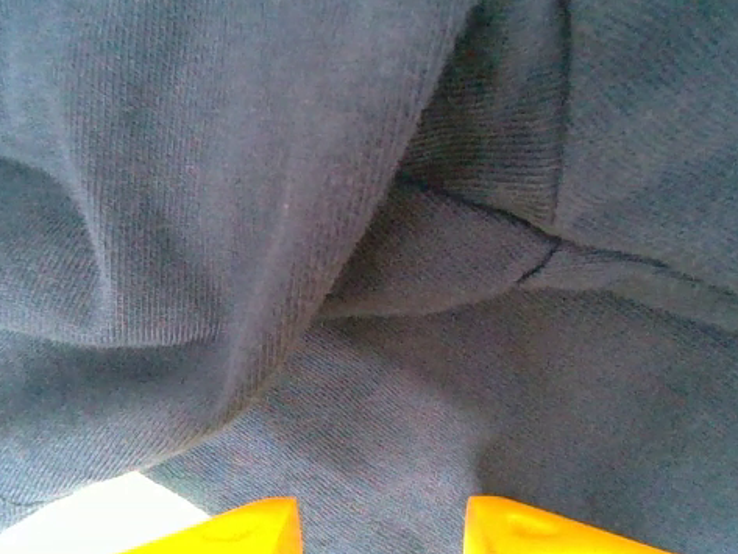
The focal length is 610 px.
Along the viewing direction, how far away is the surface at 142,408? 95 millimeters
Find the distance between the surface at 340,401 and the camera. 103 millimeters
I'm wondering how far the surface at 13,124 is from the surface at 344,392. 63 millimeters
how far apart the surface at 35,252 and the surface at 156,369 25 millimeters
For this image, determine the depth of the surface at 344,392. 102 millimeters
